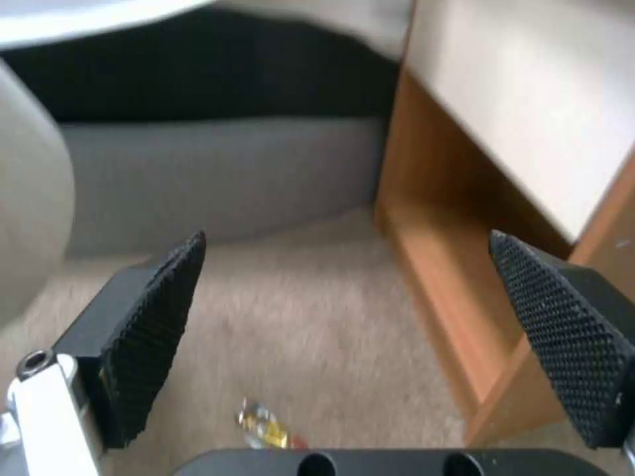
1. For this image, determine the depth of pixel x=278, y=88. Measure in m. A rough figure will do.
Approx. 0.52 meters.
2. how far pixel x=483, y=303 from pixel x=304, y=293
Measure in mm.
Approx. 301 millimeters.
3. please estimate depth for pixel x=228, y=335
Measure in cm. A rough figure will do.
Approx. 51 centimeters.
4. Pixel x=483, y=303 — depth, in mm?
Approx. 523 millimeters.
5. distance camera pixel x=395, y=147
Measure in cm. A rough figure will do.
Approx. 61 centimeters.
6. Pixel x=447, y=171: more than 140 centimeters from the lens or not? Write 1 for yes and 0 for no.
0
